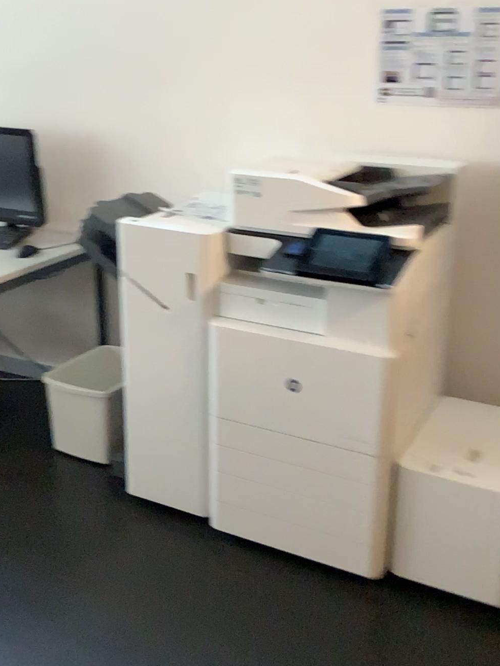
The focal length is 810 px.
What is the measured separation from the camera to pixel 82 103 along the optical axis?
129 inches

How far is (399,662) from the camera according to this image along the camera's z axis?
2.16 metres

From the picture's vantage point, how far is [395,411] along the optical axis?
218 centimetres

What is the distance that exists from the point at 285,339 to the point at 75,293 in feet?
5.25

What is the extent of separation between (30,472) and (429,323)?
5.37 ft

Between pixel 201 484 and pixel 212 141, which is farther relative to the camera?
pixel 212 141

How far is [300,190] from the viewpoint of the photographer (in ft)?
7.58

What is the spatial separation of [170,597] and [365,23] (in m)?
1.93

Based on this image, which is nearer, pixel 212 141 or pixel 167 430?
pixel 167 430

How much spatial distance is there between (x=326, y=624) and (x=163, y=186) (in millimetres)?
1766

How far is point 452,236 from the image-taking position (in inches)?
92.6

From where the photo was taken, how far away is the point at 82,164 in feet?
11.1

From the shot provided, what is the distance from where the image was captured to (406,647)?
2.21 meters

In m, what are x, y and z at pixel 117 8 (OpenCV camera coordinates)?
(-0.51, -1.25, 3.07)

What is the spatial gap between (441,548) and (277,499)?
0.50m

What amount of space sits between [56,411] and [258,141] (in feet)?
4.61

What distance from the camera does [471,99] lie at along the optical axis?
2577 millimetres

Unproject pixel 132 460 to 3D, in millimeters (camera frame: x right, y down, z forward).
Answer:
(-410, 448, 2847)

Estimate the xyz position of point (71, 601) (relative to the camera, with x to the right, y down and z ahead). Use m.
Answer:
(-0.51, 0.78, 2.36)

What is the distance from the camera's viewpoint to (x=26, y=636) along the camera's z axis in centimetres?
223
